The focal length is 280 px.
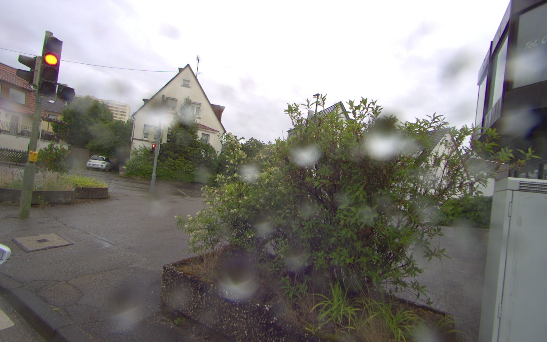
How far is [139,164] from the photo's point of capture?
76.7 ft

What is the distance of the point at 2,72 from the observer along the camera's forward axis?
2833 centimetres

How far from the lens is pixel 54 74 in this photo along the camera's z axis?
542 cm

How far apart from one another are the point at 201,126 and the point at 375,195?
27.1 meters

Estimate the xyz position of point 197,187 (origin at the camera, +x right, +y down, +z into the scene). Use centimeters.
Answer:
(-677, 72, 2471)

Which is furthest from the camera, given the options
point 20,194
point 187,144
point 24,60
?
point 187,144

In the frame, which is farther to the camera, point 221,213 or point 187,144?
point 187,144

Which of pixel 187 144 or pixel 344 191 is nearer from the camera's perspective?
pixel 344 191

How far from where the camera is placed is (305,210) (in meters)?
2.63

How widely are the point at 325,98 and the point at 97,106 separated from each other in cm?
4369

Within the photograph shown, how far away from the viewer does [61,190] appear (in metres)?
7.05

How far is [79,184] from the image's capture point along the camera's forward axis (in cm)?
813

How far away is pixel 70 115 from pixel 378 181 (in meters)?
43.7

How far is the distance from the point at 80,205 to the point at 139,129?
20.9 metres

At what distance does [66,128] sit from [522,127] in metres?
43.6

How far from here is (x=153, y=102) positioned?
2648 centimetres

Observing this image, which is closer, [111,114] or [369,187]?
[369,187]

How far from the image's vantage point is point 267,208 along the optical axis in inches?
123

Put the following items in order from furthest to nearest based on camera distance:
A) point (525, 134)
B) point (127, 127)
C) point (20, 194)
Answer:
point (127, 127), point (525, 134), point (20, 194)

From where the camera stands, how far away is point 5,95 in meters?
26.6

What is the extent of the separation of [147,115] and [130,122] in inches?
252

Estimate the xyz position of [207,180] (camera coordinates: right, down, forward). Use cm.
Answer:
(-596, 14, 2503)

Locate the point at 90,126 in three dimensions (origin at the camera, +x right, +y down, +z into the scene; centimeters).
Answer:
(-2397, -648, 3649)
